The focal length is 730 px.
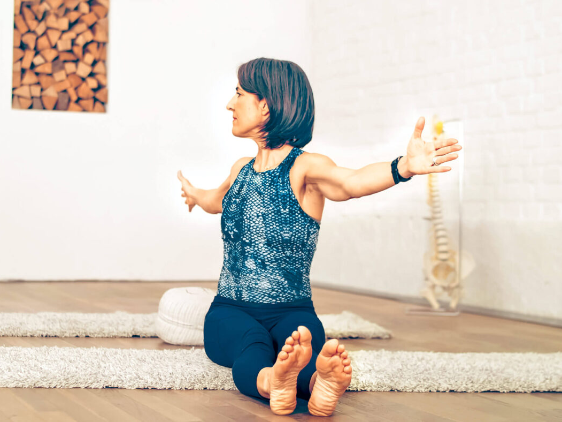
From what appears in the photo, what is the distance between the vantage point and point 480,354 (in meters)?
2.42

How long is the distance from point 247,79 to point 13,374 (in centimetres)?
99

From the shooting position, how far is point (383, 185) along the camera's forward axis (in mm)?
1749

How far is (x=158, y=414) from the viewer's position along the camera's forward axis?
163 centimetres

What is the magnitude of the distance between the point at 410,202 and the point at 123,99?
2053mm

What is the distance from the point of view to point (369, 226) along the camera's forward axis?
462 centimetres

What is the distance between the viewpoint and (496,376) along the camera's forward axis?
2.08 metres

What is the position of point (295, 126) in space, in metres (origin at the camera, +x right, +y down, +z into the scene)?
(0.04, -0.23, 1.99)

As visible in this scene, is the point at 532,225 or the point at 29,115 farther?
the point at 29,115

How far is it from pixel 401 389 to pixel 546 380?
0.43 m

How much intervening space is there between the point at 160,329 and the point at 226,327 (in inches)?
27.2

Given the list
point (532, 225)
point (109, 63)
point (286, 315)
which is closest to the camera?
point (286, 315)

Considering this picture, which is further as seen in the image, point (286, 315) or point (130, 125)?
point (130, 125)

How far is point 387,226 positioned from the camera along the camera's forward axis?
14.7 ft

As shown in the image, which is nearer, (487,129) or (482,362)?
(482,362)

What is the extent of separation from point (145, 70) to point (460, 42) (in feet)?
7.03

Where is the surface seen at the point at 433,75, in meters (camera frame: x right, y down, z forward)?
(0.87, -0.77, 4.16)

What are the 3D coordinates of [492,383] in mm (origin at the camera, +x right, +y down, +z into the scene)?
(582, 473, 2007)

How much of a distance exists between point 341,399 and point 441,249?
80.4 inches

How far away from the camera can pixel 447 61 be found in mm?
4066

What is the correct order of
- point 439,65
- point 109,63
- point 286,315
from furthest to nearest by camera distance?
point 109,63 → point 439,65 → point 286,315

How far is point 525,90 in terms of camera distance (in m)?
3.57

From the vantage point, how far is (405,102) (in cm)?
437
